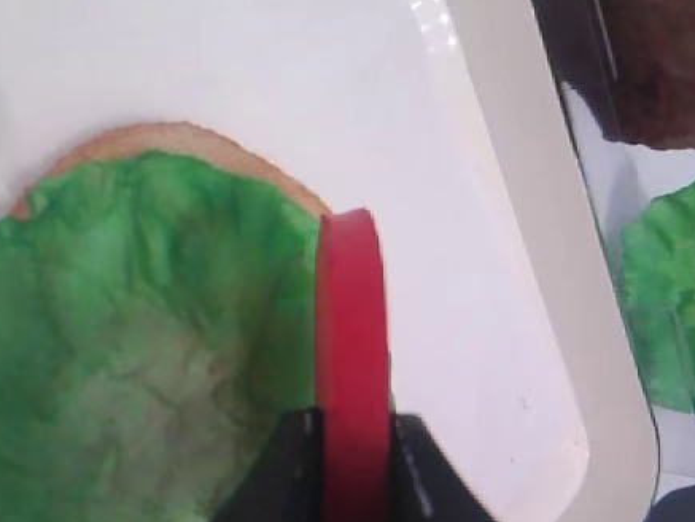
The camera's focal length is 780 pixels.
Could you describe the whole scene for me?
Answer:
A white tray with rounded corners holds a round tan item covered by a ruffled green leaf. A red finger with dark parts at its base reaches in from the bottom of the view. Beyond the tray on the right are a brown item and another green leafy piece.
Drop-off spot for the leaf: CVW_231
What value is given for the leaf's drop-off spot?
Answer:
CVW_231
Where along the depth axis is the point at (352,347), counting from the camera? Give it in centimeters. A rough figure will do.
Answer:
about 10cm
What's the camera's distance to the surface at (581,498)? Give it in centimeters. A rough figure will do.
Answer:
about 31cm
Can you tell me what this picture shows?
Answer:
It shows a close-up of green, lettuce-like leaf on a round tan piece in a white tray, with a red gripper finger in front of it.
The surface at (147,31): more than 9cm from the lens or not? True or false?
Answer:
true
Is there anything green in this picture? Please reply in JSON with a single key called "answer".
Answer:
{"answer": "yes"}
